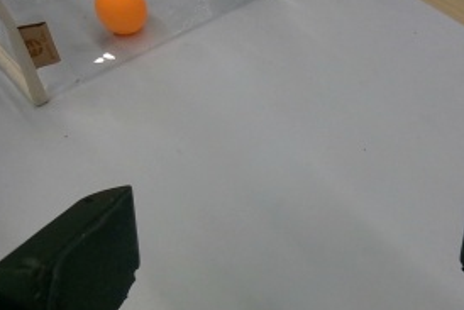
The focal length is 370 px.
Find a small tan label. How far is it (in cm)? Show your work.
Location: (33, 31)
Opposite edges: (31, 23), (47, 63)
Size in pixels = √((47 - 31)² + (63 - 23)²) = 43 px
Actual size ≈ 2.7 cm
Depth = focal length × actual size / size in pixels = 370 × 2.7 / 43 = 23.2 cm
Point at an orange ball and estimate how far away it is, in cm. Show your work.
Location: (121, 5)
Opposite edges: (95, 7), (146, 7)
Size in pixels = 146 - 95 = 51 px
Actual size ≈ 3.8 cm
Depth = focal length × actual size / size in pixels = 370 × 3.8 / 51 = 27.6 cm
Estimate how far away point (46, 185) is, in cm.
23.5
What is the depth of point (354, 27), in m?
0.344
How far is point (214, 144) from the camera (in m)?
0.263
